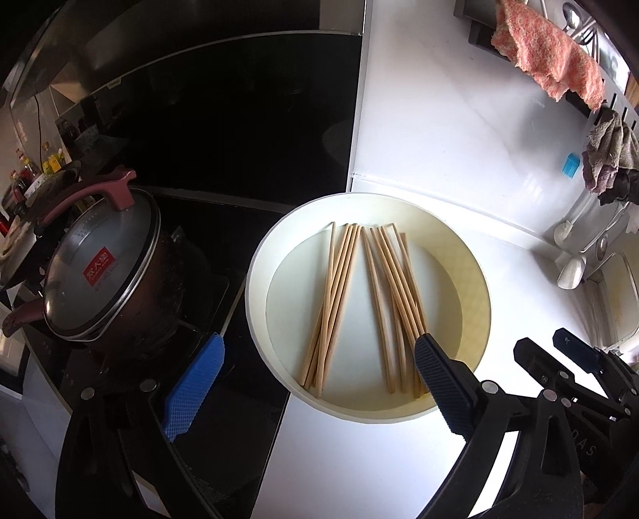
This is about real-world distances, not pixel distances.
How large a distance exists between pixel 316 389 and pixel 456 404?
194 mm

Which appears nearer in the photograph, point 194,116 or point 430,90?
point 430,90

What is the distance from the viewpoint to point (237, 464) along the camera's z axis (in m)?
0.20

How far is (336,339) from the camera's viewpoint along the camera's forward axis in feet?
0.88

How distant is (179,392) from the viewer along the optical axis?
0.07 metres

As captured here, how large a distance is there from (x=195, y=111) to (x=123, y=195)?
20.1cm

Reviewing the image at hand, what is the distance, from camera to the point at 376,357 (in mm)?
261

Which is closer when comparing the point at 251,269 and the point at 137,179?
the point at 251,269

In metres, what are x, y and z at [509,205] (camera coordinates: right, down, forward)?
(0.362, -0.119, 0.357)

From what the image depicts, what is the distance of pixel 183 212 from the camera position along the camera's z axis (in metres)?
0.41

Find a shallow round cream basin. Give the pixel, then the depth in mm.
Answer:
(260, 256), 270 mm

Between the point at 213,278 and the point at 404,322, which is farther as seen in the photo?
the point at 213,278

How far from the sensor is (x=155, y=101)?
0.892 feet

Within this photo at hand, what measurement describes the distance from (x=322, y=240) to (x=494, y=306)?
302 millimetres

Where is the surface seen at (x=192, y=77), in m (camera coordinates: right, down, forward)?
(-0.182, -0.271, 0.236)

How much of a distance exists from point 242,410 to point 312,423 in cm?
8.2

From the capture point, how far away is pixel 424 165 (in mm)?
363

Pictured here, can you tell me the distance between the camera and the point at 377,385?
0.796 feet
